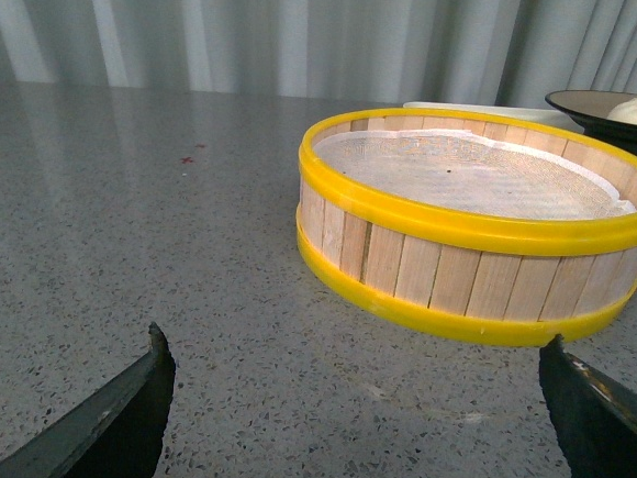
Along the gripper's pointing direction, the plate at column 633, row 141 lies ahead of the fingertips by 30.9cm.
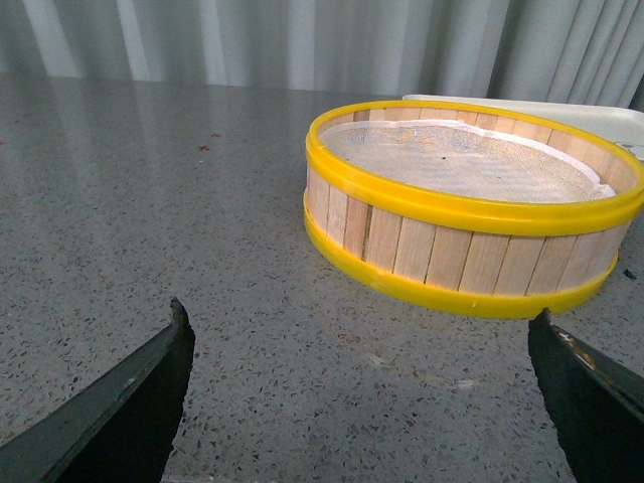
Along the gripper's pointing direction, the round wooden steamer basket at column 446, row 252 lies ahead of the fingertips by 9.8cm.
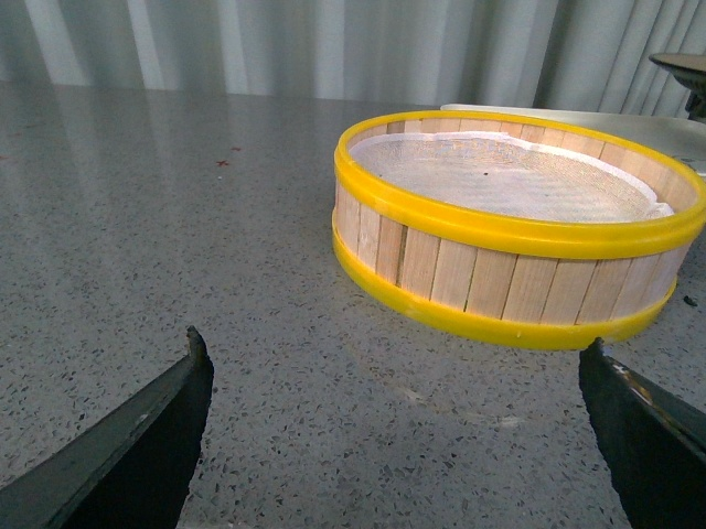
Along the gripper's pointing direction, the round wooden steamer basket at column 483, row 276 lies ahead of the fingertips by 9.8cm.
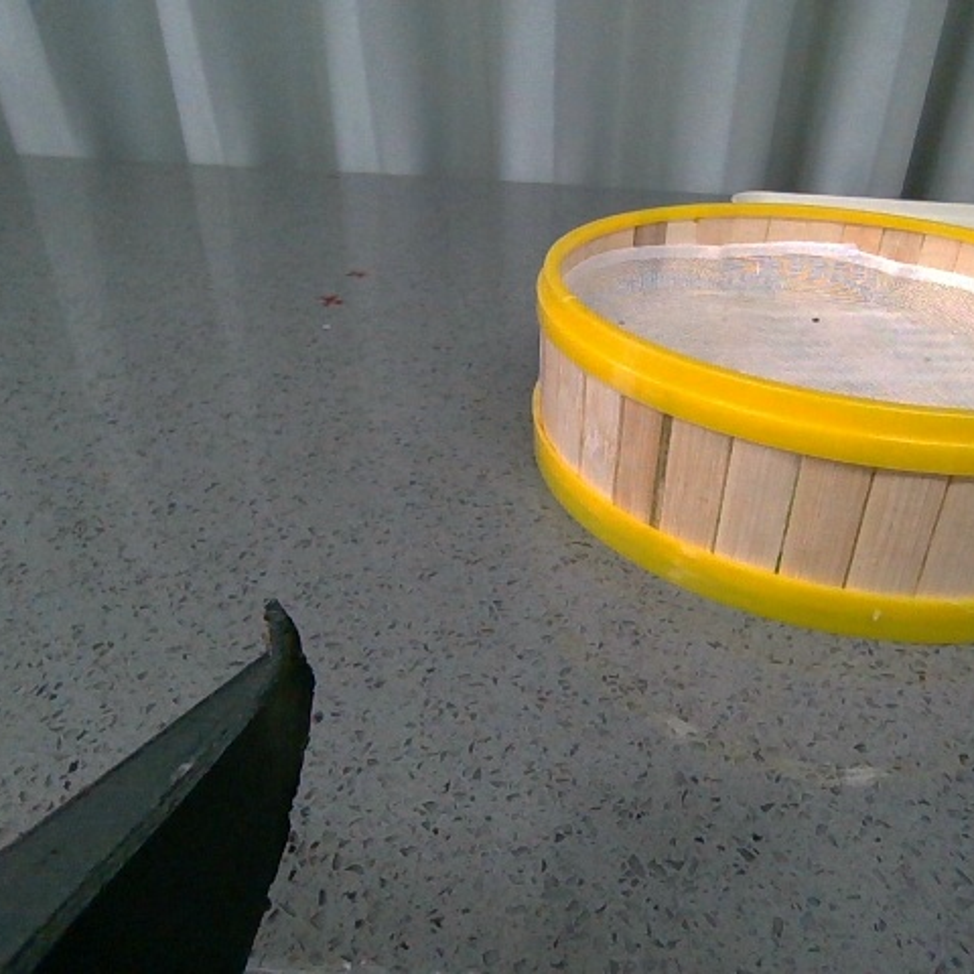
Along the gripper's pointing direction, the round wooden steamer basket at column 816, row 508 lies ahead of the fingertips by 9.8cm.
